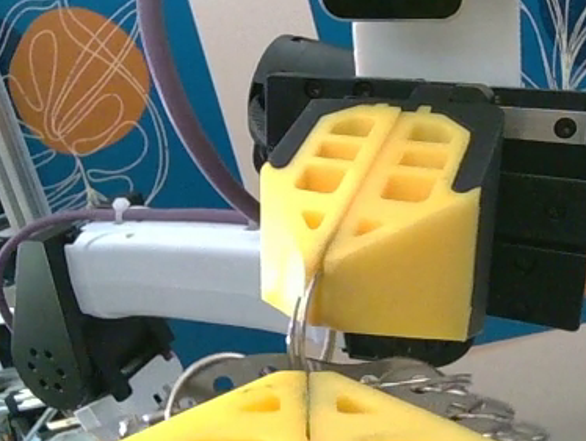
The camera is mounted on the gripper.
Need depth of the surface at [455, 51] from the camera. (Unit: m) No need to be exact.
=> 0.18
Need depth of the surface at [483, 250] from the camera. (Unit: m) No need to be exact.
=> 0.14
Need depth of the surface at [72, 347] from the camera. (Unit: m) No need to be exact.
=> 0.38
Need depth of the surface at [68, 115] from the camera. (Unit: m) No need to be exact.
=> 0.70
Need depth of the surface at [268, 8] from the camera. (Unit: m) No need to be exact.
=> 0.64
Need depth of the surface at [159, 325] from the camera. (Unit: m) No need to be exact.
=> 0.44
